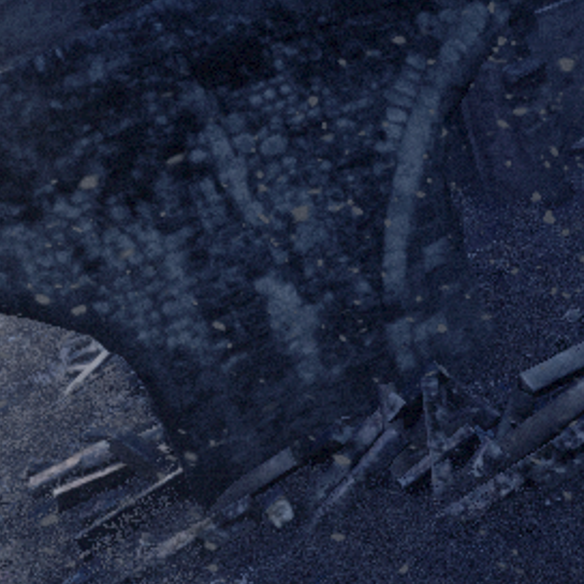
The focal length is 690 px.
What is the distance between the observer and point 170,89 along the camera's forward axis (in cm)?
535

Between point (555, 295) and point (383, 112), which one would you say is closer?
point (383, 112)

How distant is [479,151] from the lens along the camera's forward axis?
11124 millimetres

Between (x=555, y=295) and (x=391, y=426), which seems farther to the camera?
(x=555, y=295)

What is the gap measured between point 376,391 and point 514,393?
1.28 m

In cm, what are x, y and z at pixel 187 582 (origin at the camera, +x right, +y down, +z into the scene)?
(-83, 232, 603)

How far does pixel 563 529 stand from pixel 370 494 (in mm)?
1550

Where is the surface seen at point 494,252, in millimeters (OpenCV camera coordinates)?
(2713, -568, 9002)

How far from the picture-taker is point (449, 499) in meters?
5.65

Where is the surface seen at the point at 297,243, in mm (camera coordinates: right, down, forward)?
(61, -461, 6096)

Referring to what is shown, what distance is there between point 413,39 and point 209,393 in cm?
362

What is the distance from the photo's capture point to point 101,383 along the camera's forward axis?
32.4 feet

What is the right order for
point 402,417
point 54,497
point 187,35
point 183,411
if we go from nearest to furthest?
point 187,35
point 183,411
point 402,417
point 54,497

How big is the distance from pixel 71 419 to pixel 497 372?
5.64 metres

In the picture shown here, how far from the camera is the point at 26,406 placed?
10.6 meters

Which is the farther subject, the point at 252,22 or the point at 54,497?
the point at 54,497

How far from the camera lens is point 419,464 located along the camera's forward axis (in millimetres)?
5962

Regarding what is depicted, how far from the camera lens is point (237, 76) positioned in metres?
5.48

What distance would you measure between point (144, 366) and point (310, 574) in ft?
6.84

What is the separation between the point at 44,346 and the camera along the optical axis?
11797 mm

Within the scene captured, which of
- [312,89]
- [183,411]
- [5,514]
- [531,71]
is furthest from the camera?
[531,71]

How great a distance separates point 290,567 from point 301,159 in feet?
10.7

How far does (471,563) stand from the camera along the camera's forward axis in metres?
4.88
